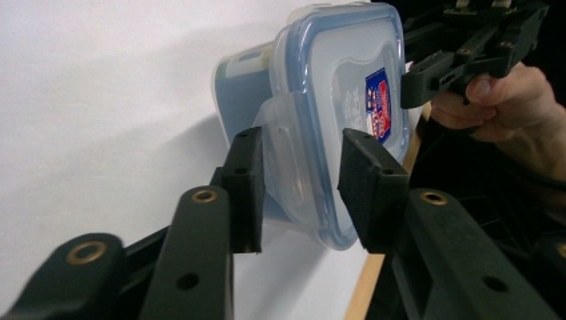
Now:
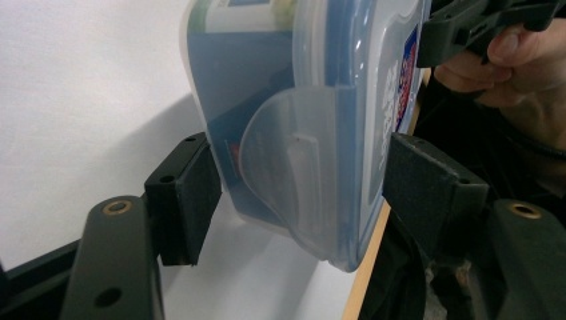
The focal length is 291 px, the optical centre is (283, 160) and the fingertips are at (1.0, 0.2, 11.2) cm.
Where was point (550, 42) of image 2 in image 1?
[519, 85]
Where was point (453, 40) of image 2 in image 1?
[428, 87]
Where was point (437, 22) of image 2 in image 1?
[412, 74]
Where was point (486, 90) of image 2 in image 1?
[478, 126]
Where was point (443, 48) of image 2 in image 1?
[422, 93]
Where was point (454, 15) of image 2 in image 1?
[425, 68]
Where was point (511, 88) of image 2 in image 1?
[500, 125]
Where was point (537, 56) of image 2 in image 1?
[509, 97]
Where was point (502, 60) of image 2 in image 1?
[479, 101]
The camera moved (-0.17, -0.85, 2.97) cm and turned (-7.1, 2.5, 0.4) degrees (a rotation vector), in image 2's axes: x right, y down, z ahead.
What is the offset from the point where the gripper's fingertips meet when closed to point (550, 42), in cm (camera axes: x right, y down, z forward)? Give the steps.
Same point in image 1: (519, 85)
Lens distortion: small
Without the rotation = (519, 85) rotated by (7.1, -2.5, -0.4) degrees = (507, 47)
Parallax in x = 507 - 550 = -43 px
Pixels from centre = 507 - 283 = 224 px
Depth = (focal length * move right - pixels from centre * move ahead) / parallax = (291 * (-0.17) - 224 * 2.97) / (-43) = (-49.47 - 665.28) / (-43) = -714.75 / (-43) = 16.6 cm
Right of the camera ≈ 15.4 cm
Down from the camera ≈ -6.8 cm
Offset = (right, down, depth) - fingertips = (15.4, -6.8, 16.6) - (1.0, 0.2, 11.2) = (14.4, -7.0, 5.4) cm
Is that point where the fingertips would close? no
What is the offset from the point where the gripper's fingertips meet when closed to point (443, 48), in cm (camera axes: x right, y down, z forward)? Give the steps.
Same point in image 1: (422, 93)
Lens distortion: small
Without the rotation = (422, 93) rotated by (7.1, -2.5, -0.4) degrees = (411, 55)
Parallax in x = 411 - 443 = -32 px
Pixels from centre = 411 - 283 = 128 px
Depth = (focal length * move right - pixels from centre * move ahead) / parallax = (291 * (-0.17) - 128 * 2.97) / (-32) = (-49.47 - 380.16) / (-32) = -429.63 / (-32) = 13.4 cm
Right of the camera = (x - centre x) * depth / focal length = (443 - 283) * 13.4 / 291 = 7.4 cm
Down from the camera = (y - centre y) * depth / focal length = (48 - 160) * 13.4 / 291 = -5.2 cm
Offset = (right, down, depth) - fingertips = (7.4, -5.2, 13.4) - (1.0, 0.2, 11.2) = (6.4, -5.4, 2.2) cm
Is that point where the fingertips would close? no
